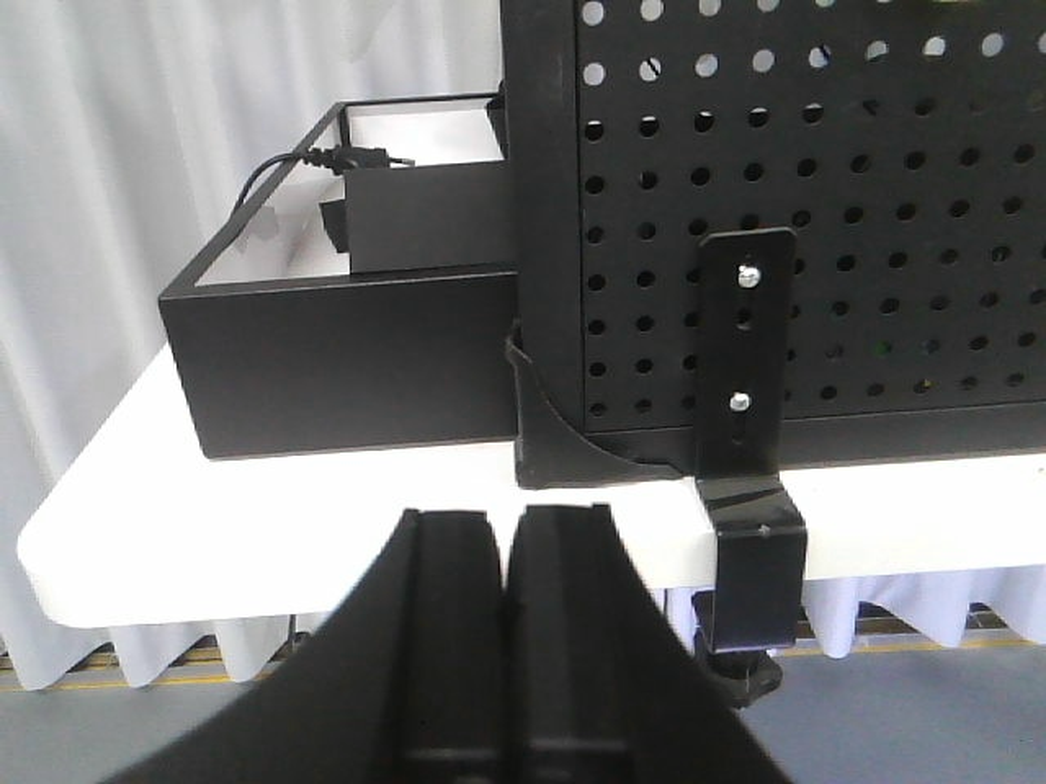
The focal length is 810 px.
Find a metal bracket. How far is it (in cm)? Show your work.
Location: (749, 613)
Endpoints: (750, 232), (750, 650)
Span in the image = 650 - 232 = 418 px
True span ≈ 14.6 cm
Depth = focal length × true span / span in the image = 810 × 14.6 / 418 = 28.3 cm
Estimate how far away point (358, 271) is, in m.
0.300
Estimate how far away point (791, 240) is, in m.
0.251
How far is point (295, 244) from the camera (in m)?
0.463
